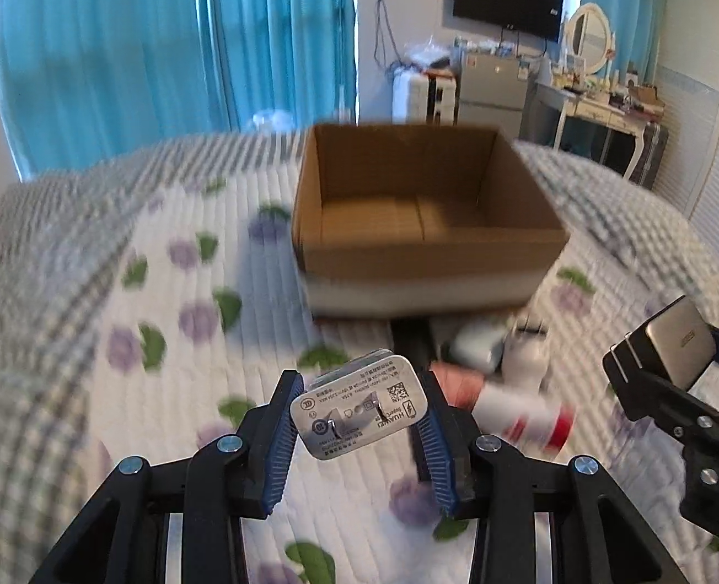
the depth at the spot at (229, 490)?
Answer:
The camera is 2.4 in from the spot at (229, 490).
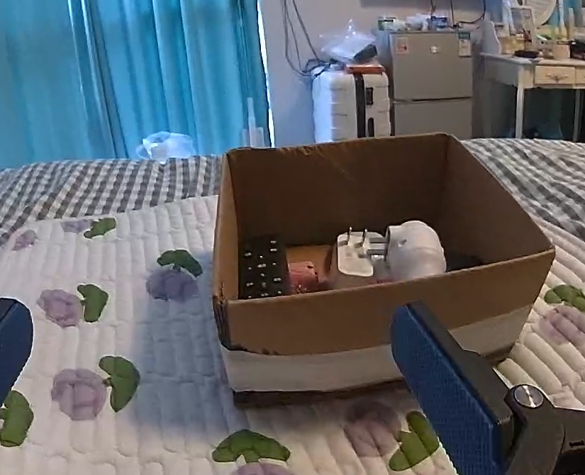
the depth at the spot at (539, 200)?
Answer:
The camera is 18.0 in from the spot at (539, 200).
